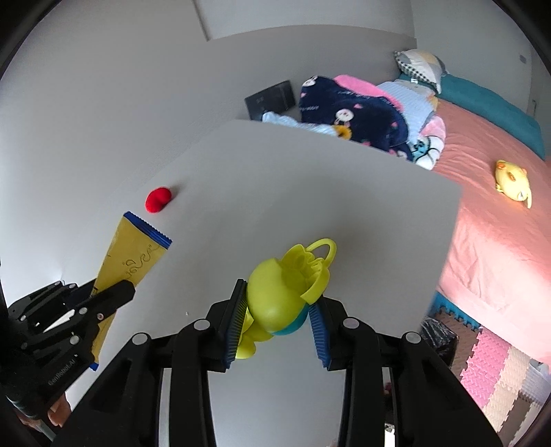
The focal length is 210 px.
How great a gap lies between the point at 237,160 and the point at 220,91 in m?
0.224

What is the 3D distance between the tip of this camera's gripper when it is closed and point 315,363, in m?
0.073

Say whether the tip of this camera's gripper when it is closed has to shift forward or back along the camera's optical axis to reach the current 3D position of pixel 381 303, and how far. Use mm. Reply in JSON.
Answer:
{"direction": "forward", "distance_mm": 27}

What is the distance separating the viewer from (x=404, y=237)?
186 mm

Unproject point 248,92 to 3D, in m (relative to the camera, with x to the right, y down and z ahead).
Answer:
(-0.073, -0.354, 0.445)

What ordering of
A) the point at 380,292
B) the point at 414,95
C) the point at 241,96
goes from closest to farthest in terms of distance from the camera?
the point at 380,292 → the point at 241,96 → the point at 414,95

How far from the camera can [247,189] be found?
279mm

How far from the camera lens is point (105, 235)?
309 mm

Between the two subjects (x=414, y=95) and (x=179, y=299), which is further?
(x=414, y=95)

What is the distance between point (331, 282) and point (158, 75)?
45.8 cm

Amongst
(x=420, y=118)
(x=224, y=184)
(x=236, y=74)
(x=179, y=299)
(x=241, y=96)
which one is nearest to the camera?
(x=179, y=299)

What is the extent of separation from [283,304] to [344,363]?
37 mm

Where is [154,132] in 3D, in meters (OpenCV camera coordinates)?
(-0.248, -0.203, 0.339)

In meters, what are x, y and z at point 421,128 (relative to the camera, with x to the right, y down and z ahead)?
(0.541, -0.389, 0.582)

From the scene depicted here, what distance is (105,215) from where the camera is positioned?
12.97 inches

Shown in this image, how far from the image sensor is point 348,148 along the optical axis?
0.954 ft

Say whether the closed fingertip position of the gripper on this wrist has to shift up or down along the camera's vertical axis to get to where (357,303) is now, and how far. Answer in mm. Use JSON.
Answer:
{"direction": "down", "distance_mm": 23}

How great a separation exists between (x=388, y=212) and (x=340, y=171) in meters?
0.089

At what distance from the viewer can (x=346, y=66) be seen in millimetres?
653

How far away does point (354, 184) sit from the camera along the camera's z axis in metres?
0.244

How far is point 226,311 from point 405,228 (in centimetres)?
19.1

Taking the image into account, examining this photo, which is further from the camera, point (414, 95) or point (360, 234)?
point (414, 95)

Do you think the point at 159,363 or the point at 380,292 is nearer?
the point at 159,363

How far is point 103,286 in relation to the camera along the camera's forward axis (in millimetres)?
112

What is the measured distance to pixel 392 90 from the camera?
0.650m

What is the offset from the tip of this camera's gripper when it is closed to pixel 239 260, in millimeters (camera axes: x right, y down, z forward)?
(-40, -7, 84)

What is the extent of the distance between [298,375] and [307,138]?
333 mm
